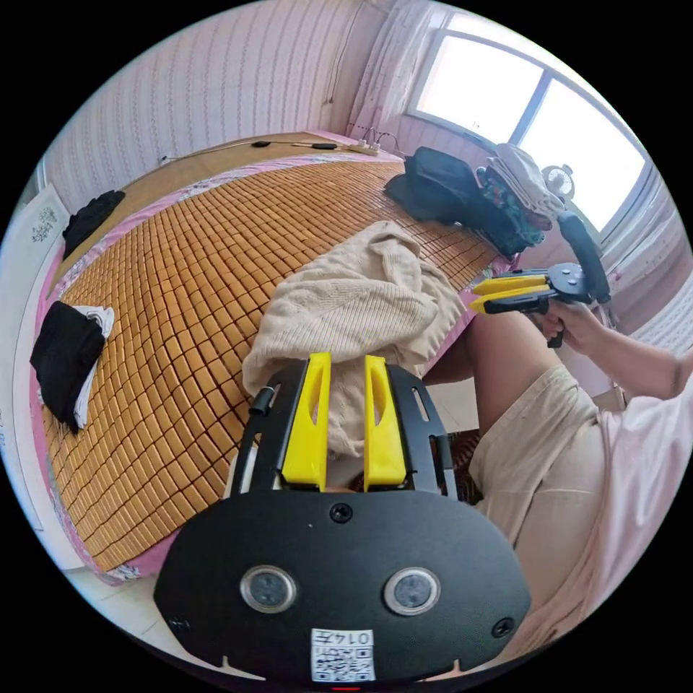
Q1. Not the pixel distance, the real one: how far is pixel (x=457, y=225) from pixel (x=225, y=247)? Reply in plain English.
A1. Estimated: 80.5 cm.

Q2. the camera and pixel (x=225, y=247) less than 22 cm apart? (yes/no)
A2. no

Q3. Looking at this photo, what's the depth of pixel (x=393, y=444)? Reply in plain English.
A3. 7.1 cm.

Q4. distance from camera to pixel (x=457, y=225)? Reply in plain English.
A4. Somewhere near 64.2 cm.

